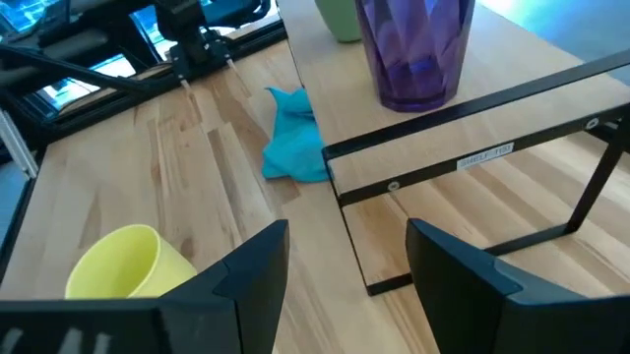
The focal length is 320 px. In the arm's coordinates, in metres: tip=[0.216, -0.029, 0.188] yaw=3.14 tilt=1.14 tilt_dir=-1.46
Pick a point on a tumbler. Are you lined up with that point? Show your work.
Tumbler: at (413, 44)
Spot straight below the gripper: below the picture
Error right in the picture: about 0.047 m
Error up in the picture: about 0.128 m
Picture right, in the arm's axes = (cos(yaw), sin(yaw)) = (cos(3.14), sin(3.14)) = (-1.000, 0.002)
Picture up, in the arm's axes = (-sin(yaw), cos(yaw)) = (-0.002, -1.000)
Move = error right * picture right + error up * picture up = 0.047 * (-1.000, 0.002) + 0.128 * (-0.002, -1.000) = (-0.047, -0.128) m
New position = tip + move = (0.216, -0.029) + (-0.047, -0.128) = (0.169, -0.157) m
Distance to move = sqrt((-0.047)^2 + (-0.128)^2) = 0.136 m
Lined up (within 0.02 m)? 0.136 >= 0.02, so no
